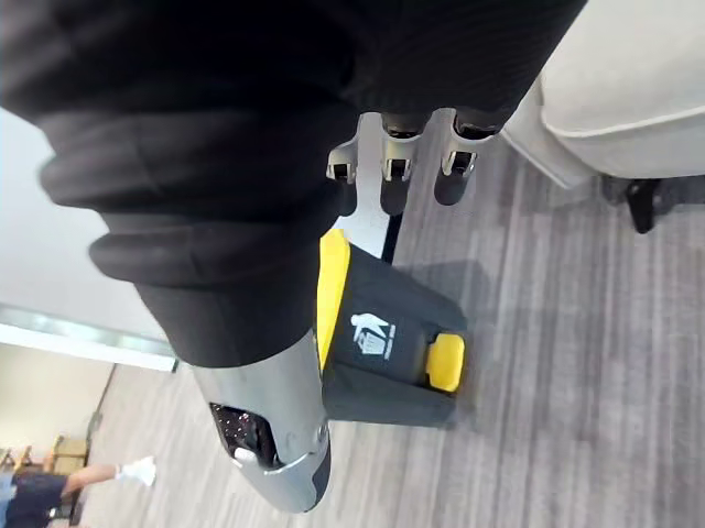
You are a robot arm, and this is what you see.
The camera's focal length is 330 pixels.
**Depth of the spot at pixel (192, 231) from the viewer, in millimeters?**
Roughly 45 millimeters.

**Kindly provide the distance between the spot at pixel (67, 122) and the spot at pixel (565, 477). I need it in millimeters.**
743 millimeters

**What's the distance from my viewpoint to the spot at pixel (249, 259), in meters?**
0.047 meters, roughly.

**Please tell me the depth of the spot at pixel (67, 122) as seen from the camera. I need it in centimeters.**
The camera is 4.1 centimeters from the spot at pixel (67, 122).

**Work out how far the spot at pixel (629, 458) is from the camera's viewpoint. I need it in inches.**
Estimated at 19.7 inches.

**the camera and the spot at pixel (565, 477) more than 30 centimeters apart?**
yes

